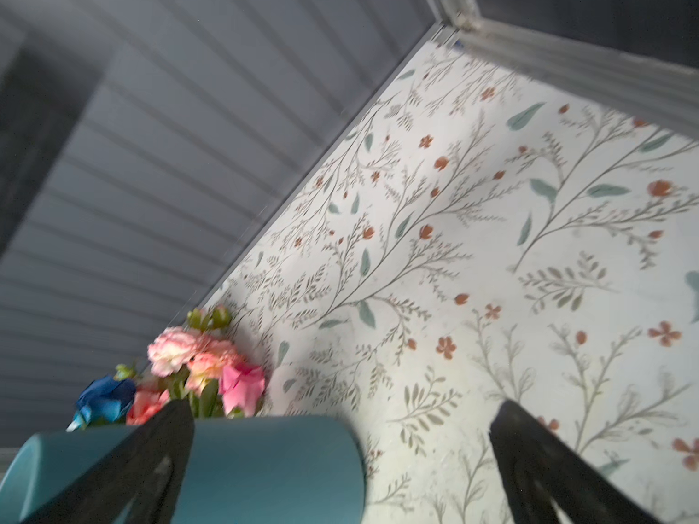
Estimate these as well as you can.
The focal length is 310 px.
- How do I reposition the tool tip sideways and up or down so it's aimed at the blue cylinder?
- 4.9 centimeters to the left / 12.4 centimeters down
- How far left/right must the TCP travel to sit in line with the pink flower @ (241, 390)?
- 11.7 centimeters to the left
- Advance the TCP 10 centimeters along its approach direction: would it remain short of the pink flower @ (241, 390)? Yes or no?
- yes
- How far forward, along the gripper's axis, is the blue cylinder from the tips of the jaws?
- 5.5 centimeters
